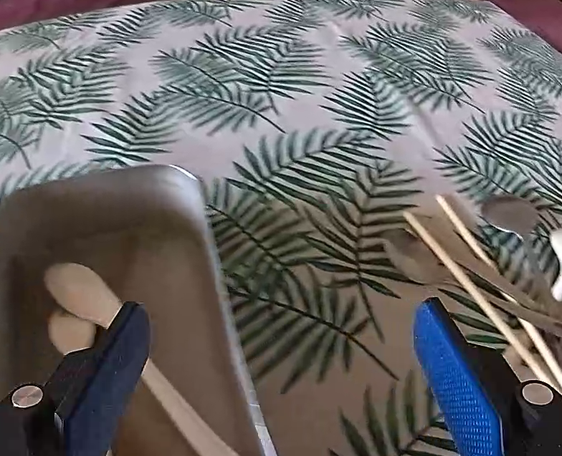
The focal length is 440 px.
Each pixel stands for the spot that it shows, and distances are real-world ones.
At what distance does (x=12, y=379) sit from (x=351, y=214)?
0.230 m

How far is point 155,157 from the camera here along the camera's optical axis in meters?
0.315

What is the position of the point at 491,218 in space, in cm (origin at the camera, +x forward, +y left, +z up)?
(29.8, -15.4, 0.5)

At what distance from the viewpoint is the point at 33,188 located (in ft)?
0.719

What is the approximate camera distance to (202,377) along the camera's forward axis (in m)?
0.215

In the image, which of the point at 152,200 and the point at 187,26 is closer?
the point at 152,200

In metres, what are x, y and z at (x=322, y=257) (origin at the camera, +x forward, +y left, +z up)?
(0.271, -0.026, -0.018)

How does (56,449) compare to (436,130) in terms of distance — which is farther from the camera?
(436,130)

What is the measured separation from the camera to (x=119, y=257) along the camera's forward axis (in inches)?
10.05

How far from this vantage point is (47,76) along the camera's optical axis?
0.391 metres

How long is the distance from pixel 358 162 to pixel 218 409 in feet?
0.686

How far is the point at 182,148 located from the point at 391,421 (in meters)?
0.240

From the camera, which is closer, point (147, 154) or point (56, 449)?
point (56, 449)

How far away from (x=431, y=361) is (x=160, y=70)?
386mm

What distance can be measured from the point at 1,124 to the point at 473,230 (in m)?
0.407

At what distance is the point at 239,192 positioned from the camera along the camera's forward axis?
302 mm

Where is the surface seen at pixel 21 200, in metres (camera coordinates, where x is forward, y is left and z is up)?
(0.218, 0.146, 0.013)

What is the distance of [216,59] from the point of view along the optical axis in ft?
1.385

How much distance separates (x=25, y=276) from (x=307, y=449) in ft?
0.597

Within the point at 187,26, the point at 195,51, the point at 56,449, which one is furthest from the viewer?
the point at 187,26

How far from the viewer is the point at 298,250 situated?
0.896 ft

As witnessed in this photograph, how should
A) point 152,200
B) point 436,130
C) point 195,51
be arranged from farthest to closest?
point 195,51
point 436,130
point 152,200

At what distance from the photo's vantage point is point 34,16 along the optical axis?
752 mm
